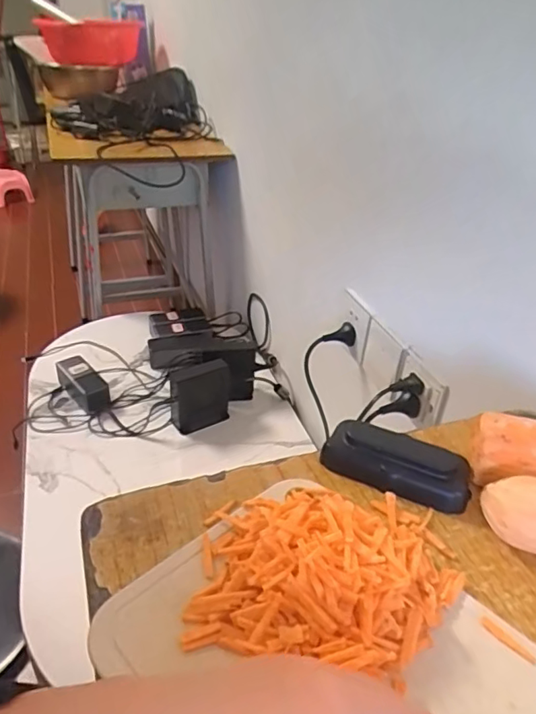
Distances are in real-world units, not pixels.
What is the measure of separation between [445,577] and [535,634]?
0.053 meters

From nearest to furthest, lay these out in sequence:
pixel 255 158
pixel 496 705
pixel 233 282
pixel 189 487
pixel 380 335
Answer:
pixel 496 705, pixel 189 487, pixel 380 335, pixel 255 158, pixel 233 282

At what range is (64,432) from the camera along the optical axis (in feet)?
2.682

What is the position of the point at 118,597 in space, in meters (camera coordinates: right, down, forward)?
(-0.081, 0.131, 0.291)

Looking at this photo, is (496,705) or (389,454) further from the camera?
(389,454)

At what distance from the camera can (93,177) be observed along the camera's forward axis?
2.393ft

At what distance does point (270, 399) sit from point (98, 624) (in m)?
0.656

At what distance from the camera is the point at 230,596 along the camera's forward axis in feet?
0.935

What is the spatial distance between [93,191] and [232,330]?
363 mm

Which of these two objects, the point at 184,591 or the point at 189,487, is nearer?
the point at 184,591

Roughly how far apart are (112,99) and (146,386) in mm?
453

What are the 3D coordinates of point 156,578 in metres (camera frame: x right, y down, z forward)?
(-0.063, 0.126, 0.303)

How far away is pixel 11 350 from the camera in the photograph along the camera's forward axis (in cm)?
118.7

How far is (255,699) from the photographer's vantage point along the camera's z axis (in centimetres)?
19.8

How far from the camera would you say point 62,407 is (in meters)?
0.849

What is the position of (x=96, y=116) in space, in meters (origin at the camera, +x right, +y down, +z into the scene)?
(-0.208, -0.292, 0.647)

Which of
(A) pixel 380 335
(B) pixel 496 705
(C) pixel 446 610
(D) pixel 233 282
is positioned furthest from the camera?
(D) pixel 233 282

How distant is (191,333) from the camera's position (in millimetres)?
940

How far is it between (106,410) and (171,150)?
1.346 ft

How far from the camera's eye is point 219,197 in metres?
0.938

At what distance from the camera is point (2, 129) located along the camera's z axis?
1.002 m

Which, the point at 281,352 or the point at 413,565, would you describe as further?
the point at 281,352

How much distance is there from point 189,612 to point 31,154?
1.087 meters
